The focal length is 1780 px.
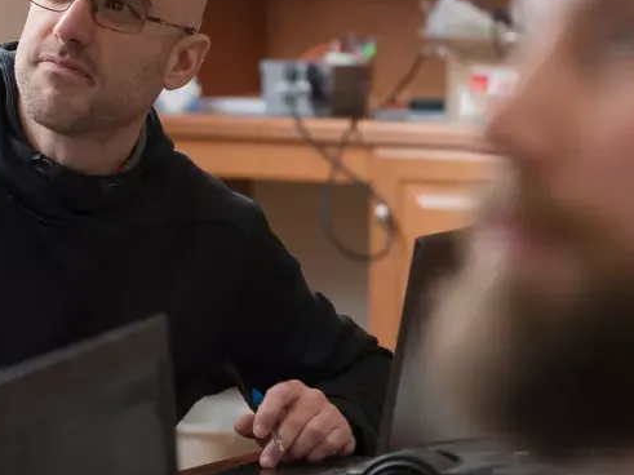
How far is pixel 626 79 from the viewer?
693mm

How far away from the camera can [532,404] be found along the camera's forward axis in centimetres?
71

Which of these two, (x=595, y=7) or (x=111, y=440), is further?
(x=111, y=440)

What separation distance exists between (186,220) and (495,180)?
1.61 meters

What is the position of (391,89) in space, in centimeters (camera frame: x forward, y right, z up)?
(398, 17, 33)

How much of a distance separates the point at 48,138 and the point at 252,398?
419mm

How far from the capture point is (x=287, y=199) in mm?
4082

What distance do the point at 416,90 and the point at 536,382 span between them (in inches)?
129

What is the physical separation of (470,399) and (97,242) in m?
1.54

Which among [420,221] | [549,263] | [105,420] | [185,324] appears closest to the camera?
[549,263]

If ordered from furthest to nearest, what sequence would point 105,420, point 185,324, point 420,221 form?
point 420,221, point 185,324, point 105,420

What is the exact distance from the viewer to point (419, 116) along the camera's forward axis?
139 inches

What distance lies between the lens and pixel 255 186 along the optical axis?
4.07 m

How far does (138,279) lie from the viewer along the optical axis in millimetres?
2272

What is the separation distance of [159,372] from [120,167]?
120 cm

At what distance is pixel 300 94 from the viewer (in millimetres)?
3519

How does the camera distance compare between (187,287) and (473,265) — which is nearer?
(473,265)

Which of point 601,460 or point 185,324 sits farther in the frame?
point 185,324

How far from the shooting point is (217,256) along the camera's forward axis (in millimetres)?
2323

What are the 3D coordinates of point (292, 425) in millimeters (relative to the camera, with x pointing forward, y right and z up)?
(1947, -27, -205)

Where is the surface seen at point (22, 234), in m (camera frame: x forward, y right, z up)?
(2.20, -0.36, 0.00)

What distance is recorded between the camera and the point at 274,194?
409 cm

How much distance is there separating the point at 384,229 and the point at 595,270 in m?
2.79
